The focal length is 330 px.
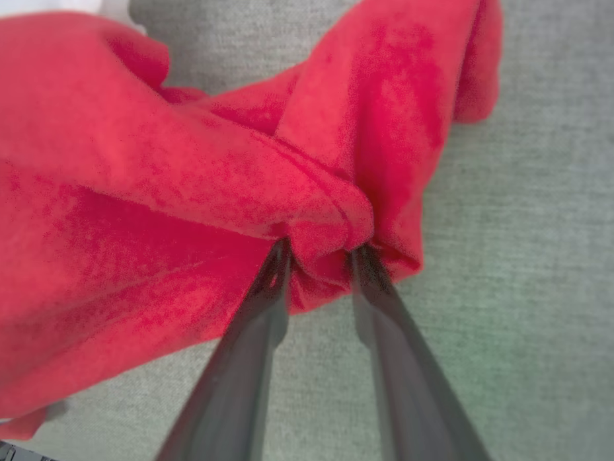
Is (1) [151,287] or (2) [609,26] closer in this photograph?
(2) [609,26]

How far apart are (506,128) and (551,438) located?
9.5 centimetres

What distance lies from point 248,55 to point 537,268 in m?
0.100

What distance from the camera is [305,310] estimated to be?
0.332ft

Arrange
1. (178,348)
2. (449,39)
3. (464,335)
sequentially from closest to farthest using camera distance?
(449,39)
(464,335)
(178,348)

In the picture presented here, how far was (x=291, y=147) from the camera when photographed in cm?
8.6

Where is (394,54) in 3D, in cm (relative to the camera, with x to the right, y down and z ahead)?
(2.1, -4.2, 7.5)

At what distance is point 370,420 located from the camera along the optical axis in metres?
0.106

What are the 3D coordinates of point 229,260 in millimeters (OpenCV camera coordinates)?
(-25, 10, 106)

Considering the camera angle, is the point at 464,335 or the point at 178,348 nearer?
the point at 464,335

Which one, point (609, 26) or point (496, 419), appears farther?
point (496, 419)

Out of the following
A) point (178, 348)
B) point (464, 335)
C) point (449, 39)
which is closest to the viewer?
point (449, 39)

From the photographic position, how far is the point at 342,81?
7.8 centimetres

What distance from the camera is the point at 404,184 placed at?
0.084m

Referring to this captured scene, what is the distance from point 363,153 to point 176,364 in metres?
0.101

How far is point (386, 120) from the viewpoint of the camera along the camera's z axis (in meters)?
0.080

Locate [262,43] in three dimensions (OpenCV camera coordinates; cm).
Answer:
(-1.2, -5.2, 8.9)

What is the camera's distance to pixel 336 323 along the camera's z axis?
0.332ft

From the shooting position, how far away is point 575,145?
8.0 centimetres

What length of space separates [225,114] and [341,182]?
38 mm

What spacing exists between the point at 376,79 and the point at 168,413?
13.8 cm

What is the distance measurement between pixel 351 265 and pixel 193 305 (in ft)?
0.185

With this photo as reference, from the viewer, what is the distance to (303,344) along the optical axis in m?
0.105
